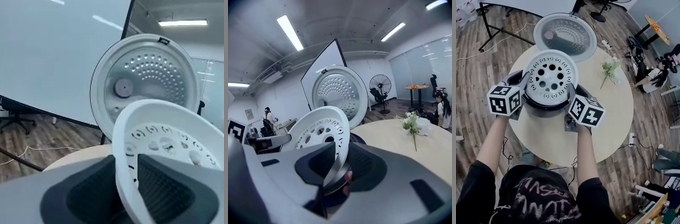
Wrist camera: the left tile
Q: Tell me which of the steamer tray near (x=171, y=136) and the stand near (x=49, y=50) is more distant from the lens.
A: It's the stand.
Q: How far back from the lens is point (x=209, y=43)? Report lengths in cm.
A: Approximately 286.9 cm.
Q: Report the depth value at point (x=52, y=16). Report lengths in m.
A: It's roughly 0.604 m from the lens.
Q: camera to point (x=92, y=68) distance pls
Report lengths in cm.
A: 65.3 cm from the camera.
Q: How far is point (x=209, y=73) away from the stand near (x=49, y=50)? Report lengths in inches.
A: Around 154.5 in, point to point.
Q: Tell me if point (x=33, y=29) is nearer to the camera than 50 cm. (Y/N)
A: N.
